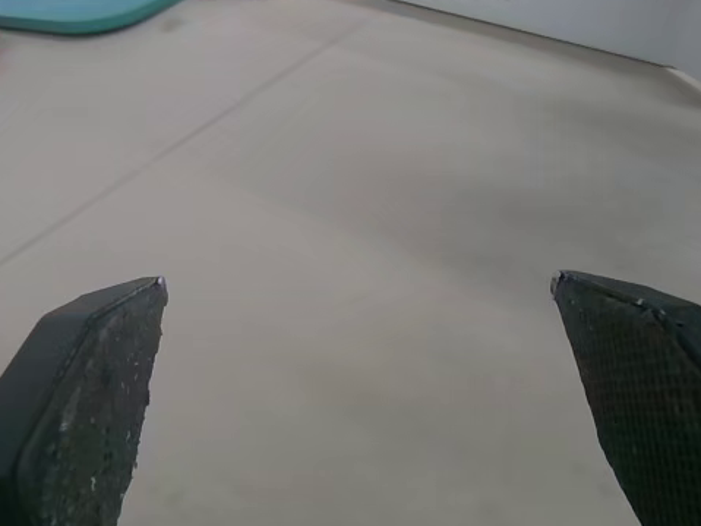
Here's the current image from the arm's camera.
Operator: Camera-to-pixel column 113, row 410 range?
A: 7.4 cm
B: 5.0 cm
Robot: A
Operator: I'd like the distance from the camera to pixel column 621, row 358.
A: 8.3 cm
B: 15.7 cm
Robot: A
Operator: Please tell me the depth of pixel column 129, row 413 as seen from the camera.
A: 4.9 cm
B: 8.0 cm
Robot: B
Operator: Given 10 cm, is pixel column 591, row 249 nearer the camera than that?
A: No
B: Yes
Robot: A
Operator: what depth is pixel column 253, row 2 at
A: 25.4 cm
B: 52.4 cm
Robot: B
